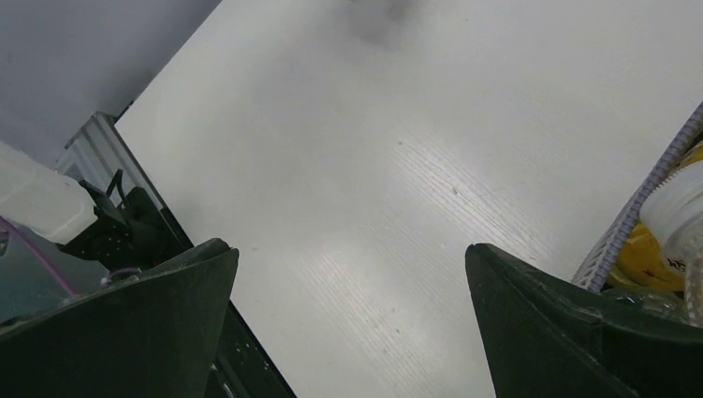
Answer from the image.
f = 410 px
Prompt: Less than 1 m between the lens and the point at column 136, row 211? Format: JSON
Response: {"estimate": true}

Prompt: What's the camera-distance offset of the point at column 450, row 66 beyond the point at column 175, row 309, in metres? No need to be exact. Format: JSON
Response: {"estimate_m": 0.40}

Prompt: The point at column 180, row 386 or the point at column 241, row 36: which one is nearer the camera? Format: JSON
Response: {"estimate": "point at column 180, row 386"}

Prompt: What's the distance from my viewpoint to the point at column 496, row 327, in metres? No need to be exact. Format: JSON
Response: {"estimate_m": 0.12}

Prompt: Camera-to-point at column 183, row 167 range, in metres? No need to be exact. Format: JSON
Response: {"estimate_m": 0.62}

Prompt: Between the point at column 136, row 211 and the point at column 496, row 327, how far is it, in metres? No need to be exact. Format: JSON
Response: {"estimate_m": 0.62}

